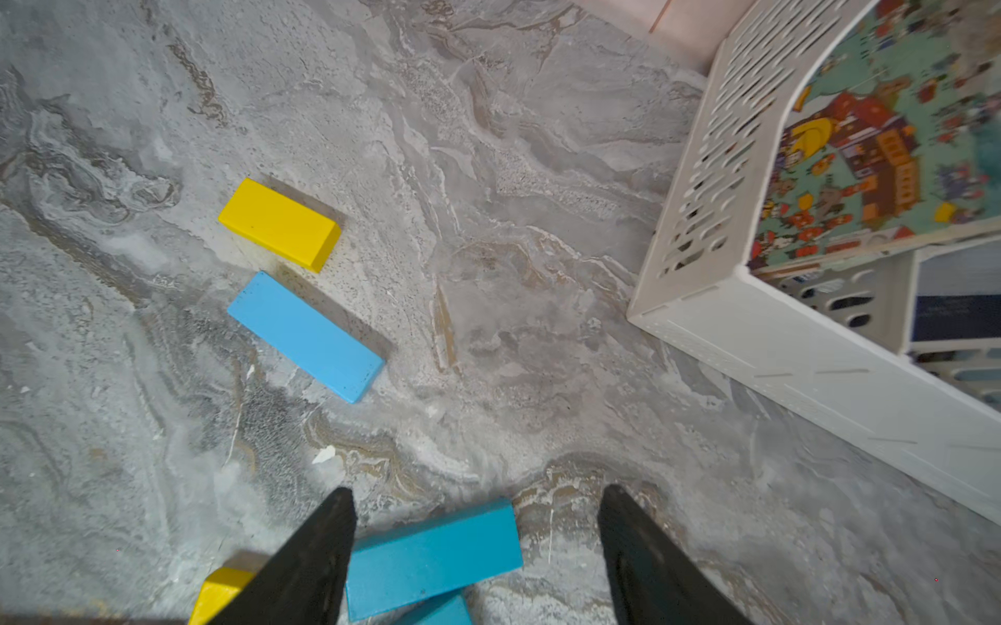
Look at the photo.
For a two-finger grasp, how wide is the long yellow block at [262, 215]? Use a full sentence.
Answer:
A grasp on the long yellow block at [262, 215] requires a jaw opening of about 32 mm.
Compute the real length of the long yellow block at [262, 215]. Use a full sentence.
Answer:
The actual length of the long yellow block at [262, 215] is close to 64 mm.
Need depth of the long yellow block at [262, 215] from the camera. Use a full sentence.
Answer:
The distance between the lens and the long yellow block at [262, 215] is 209 mm.
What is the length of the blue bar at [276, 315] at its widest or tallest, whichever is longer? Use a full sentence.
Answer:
The estimate for the length of the blue bar at [276, 315] is 88 mm.
